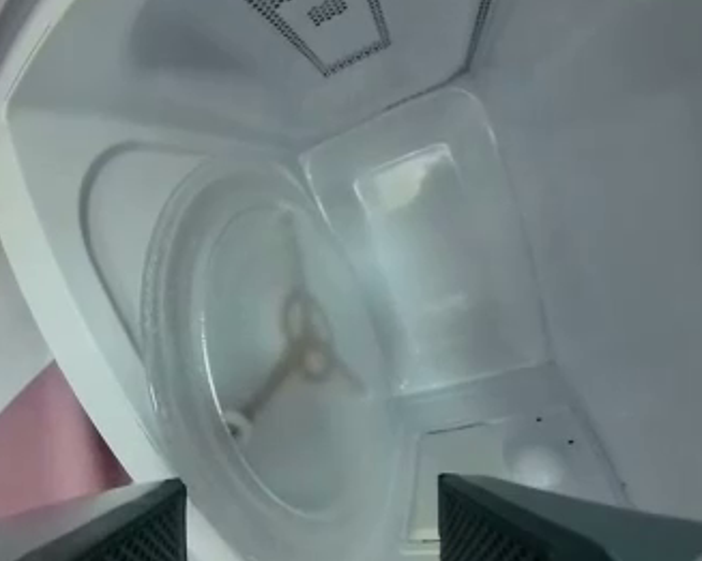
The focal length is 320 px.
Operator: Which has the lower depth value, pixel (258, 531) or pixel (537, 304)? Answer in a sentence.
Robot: Between pixel (537, 304) and pixel (258, 531), the nearer to the camera turns out to be pixel (258, 531).
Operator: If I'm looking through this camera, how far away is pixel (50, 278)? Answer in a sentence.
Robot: From the lens, pixel (50, 278) is about 8 cm away.
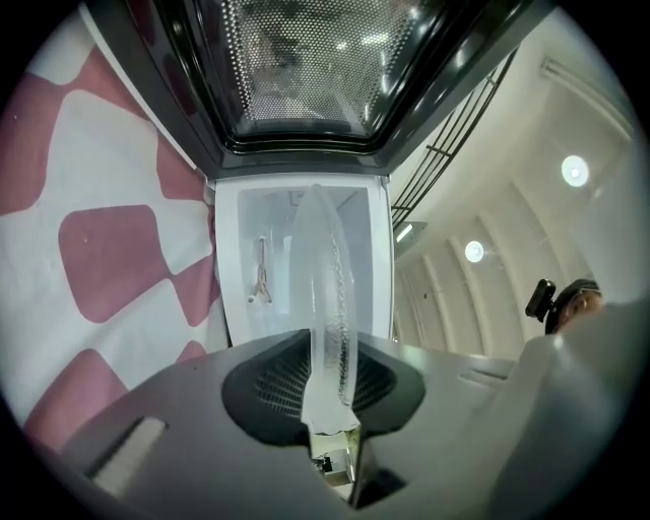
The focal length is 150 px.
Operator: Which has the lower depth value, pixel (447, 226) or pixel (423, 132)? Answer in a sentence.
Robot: Between pixel (423, 132) and pixel (447, 226), the nearer to the camera turns out to be pixel (423, 132).
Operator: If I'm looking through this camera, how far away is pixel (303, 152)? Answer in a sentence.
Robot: From the lens, pixel (303, 152) is about 14 cm away.
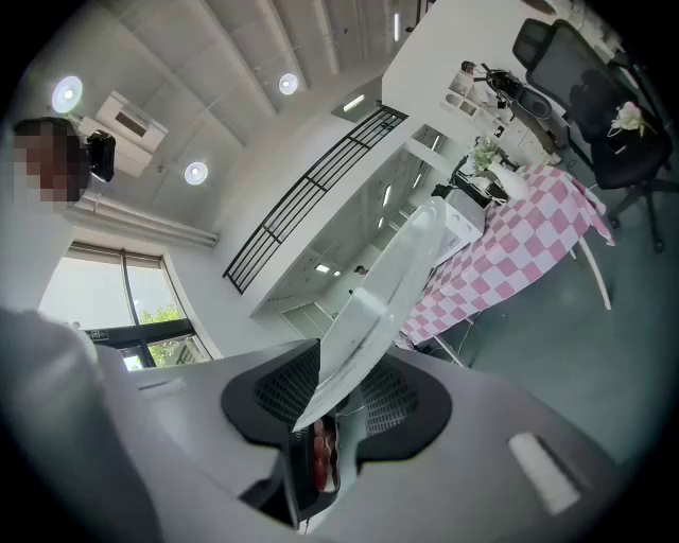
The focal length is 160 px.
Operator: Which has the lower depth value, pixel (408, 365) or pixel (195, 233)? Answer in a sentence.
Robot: Between pixel (195, 233) and pixel (408, 365), the nearer to the camera turns out to be pixel (408, 365).
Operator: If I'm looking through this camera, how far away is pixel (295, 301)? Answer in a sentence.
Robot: From the lens, pixel (295, 301) is about 521 cm away.
